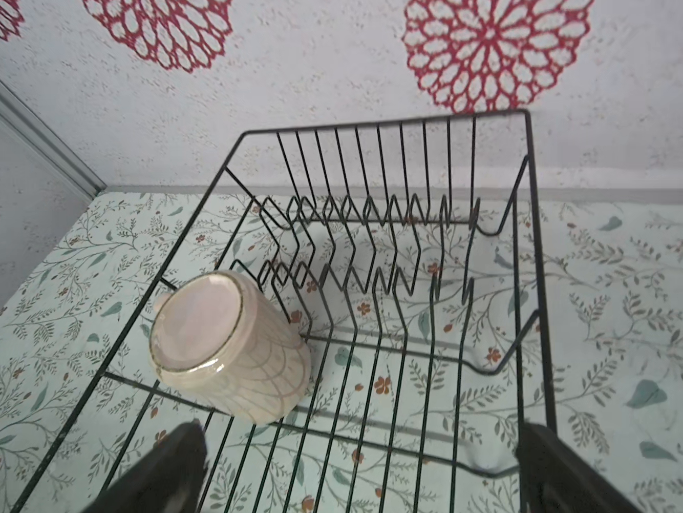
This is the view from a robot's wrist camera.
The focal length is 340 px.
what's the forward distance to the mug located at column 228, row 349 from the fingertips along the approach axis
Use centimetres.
I'd say 11.3 centimetres.
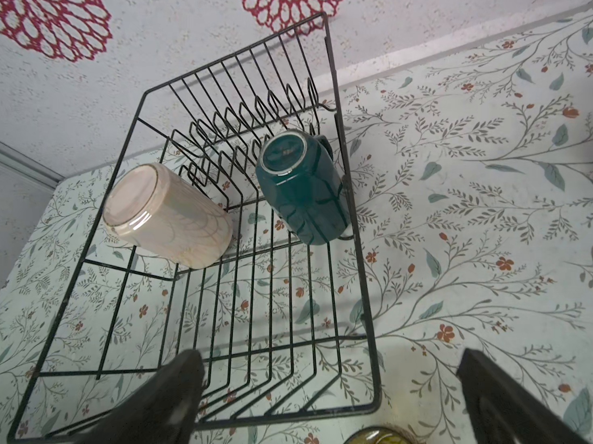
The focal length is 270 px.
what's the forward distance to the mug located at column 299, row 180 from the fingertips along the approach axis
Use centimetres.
I'd say 16.9 centimetres.
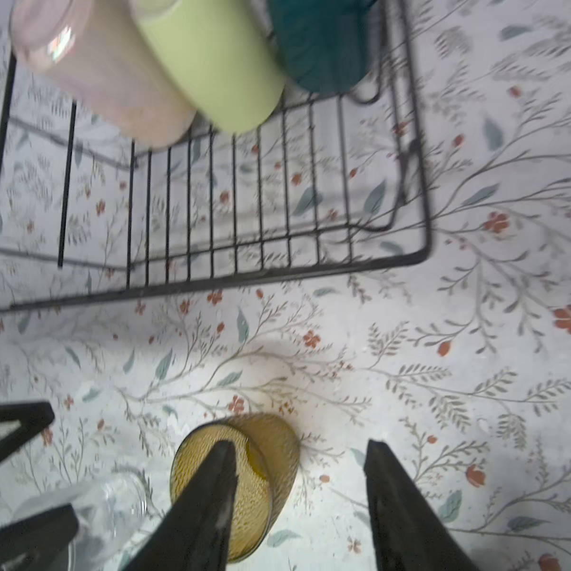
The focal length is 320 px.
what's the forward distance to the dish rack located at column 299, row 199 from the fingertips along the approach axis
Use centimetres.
I'd say 22.9 centimetres.
